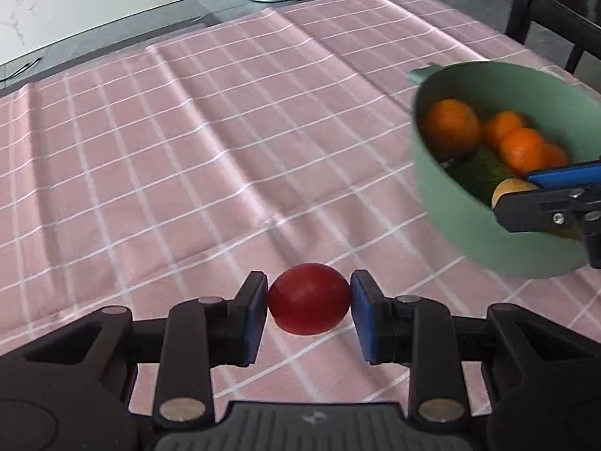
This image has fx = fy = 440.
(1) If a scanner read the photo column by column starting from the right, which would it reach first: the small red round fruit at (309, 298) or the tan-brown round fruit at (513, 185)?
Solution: The tan-brown round fruit.
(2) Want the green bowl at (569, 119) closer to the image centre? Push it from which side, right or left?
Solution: Right.
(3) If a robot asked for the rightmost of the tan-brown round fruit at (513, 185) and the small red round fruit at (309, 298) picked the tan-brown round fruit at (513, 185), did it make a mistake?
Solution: No.
